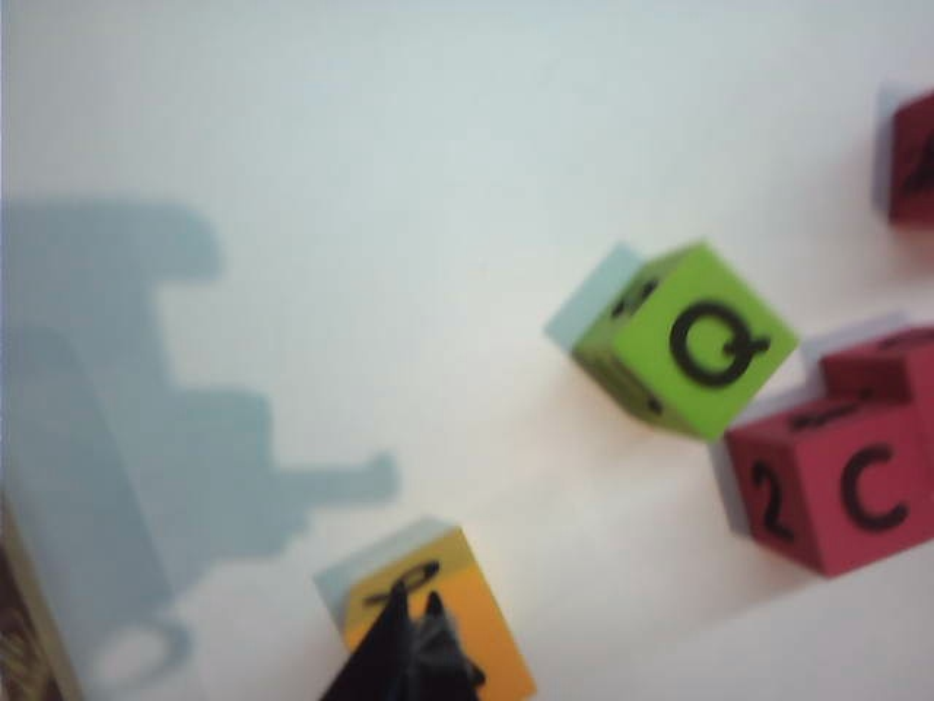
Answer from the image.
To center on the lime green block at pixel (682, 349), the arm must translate right.
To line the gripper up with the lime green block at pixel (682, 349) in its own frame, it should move 7.9 cm to the right and 3.2 cm down.
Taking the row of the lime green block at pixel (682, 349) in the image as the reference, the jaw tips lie below it.
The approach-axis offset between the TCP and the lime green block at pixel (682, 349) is 13.9 cm.
